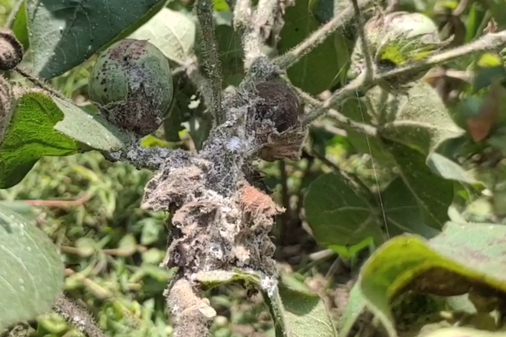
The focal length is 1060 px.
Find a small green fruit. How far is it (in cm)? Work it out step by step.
Position in the image: (132, 86)
Edge pixels: (121, 40), (144, 136)
Apparent size = √((144 − 121)² + (136 − 40)²) = 99 px
Physical size ≈ 3.8 cm
Depth = focal length × physical size / apparent size = 1060 × 3.8 / 99 = 40.7 cm
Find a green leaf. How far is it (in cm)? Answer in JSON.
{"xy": [48, 136], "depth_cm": 39.0}
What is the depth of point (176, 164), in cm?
39.3
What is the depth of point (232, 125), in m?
0.41
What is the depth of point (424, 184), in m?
0.51
